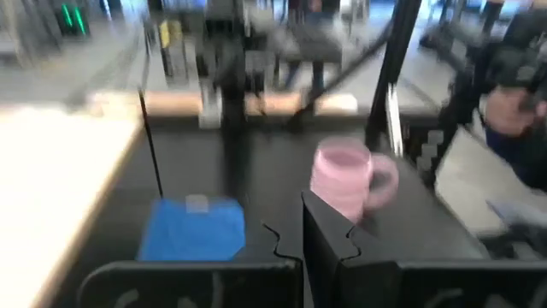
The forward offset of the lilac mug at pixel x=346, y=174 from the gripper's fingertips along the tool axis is 25 cm.
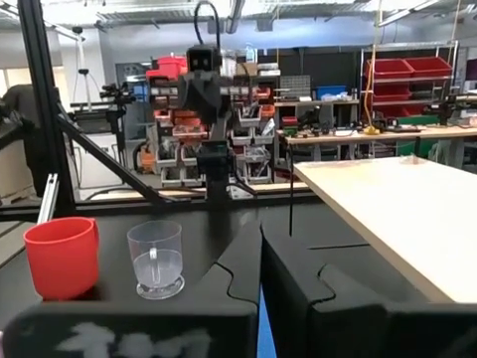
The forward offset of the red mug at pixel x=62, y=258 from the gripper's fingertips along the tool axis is 25 cm.
